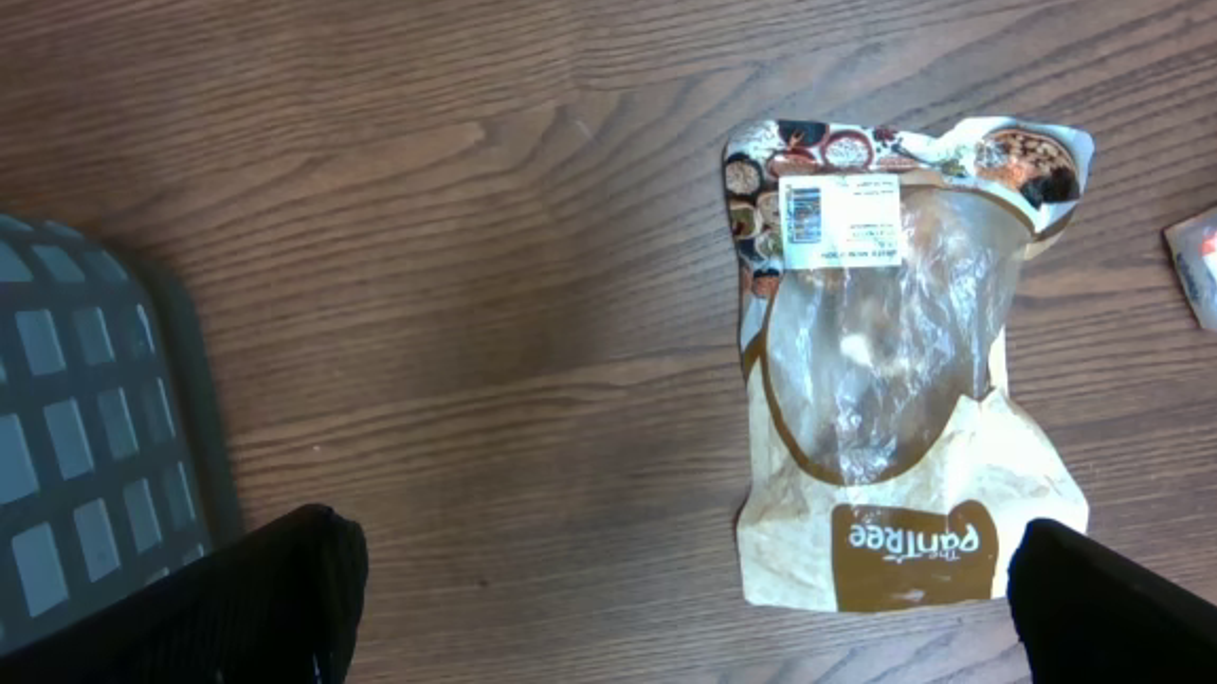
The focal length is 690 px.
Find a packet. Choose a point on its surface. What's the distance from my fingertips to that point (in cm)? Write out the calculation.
Where the fingertips would meet: pixel (670, 547), depth ≈ 9.5 cm
Packet: pixel (892, 221), depth ≈ 27.8 cm
Forward = object depth - fingertip depth = 27.8 - 9.5 = 18.3 cm
Right of the fingertips ≈ 8.8 cm
Down from the fingertips ≈ -6.7 cm
Total distance = sqrt(forward^2 + right^2 + down^2) = sqrt(18.3^2 + 8.8^2 + (-6.7)^2) = 21.4 cm
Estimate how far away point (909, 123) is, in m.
0.314
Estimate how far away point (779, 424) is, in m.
0.316
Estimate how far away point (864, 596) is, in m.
0.307
